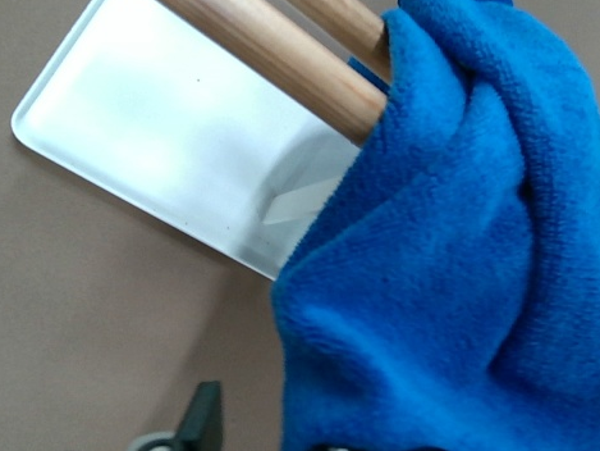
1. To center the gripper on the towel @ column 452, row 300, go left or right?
Right!
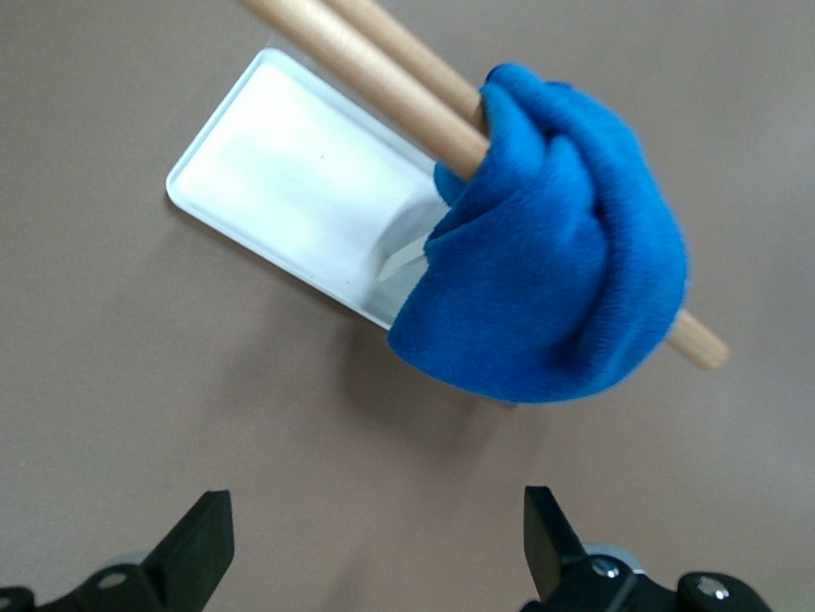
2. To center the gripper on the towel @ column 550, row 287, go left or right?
Right!
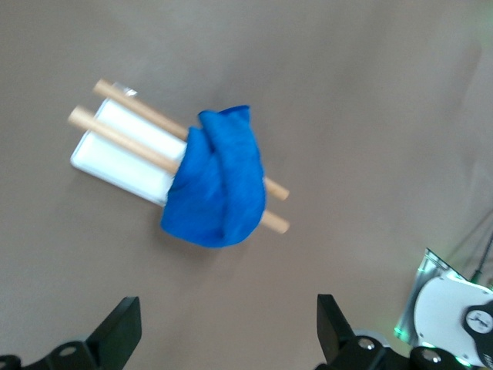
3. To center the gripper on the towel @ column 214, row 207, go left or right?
Left!
